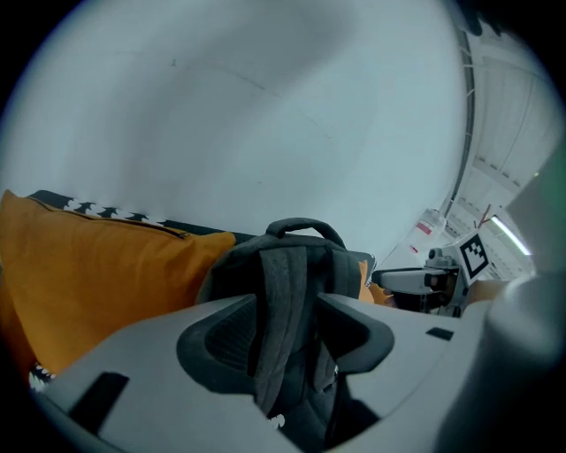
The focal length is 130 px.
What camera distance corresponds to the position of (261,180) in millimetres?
415

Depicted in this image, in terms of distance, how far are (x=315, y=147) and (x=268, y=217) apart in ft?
0.991

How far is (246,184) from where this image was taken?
404 mm

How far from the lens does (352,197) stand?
0.608m

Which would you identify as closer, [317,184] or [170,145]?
[170,145]

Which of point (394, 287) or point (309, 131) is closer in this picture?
point (394, 287)

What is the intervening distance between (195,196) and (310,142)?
0.413 m

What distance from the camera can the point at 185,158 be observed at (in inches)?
11.79

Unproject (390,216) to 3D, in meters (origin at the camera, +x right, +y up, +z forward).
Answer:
(0.793, 0.085, 0.851)

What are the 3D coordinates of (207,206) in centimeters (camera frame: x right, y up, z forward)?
(-24.9, 6.8, 39.3)

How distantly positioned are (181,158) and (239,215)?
252mm

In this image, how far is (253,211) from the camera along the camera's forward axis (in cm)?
46.2

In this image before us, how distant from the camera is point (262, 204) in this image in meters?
0.461

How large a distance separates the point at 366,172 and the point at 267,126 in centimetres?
49.4

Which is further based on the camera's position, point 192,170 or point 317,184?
point 317,184

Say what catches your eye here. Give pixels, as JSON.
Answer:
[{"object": "shoulder strap", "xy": [281, 310]}]

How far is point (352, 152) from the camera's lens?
474mm

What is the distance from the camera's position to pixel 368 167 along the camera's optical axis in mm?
544
